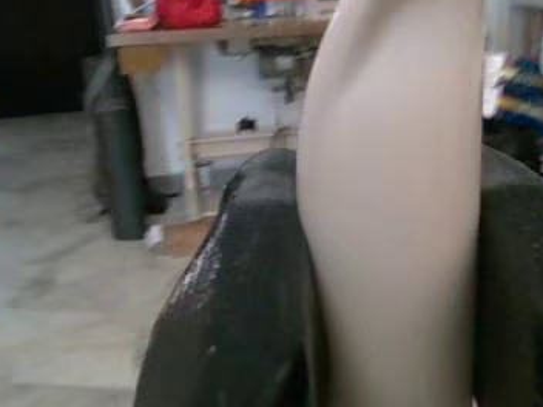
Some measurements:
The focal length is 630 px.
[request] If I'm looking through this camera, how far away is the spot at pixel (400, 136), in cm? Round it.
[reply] 6 centimetres
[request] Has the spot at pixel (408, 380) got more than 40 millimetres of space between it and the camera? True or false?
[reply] True
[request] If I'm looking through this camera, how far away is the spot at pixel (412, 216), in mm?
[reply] 64 millimetres
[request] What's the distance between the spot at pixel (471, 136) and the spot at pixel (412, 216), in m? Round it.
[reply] 0.01 metres
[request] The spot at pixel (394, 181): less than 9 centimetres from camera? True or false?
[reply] True
